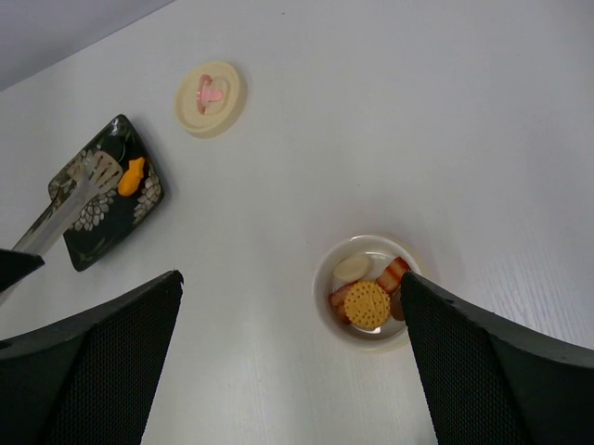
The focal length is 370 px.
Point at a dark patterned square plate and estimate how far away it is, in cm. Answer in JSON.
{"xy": [109, 217], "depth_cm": 55.8}
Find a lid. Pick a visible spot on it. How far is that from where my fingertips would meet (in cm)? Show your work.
Where the fingertips would meet: pixel (287, 275), depth ≈ 14.9 cm
Lid: pixel (211, 93), depth ≈ 51.9 cm
Ahead = object depth − fingertip depth = 51.9 − 14.9 = 37.0 cm
Right of the fingertips ≈ -11.9 cm
Down from the fingertips ≈ -21.0 cm
Total distance = √(ahead² + right² + down²) = √(37.0² + (-11.9)² + (-21.0)²) = 44.2 cm
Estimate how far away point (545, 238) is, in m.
0.345
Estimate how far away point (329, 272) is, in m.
0.385
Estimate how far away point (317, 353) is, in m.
0.404
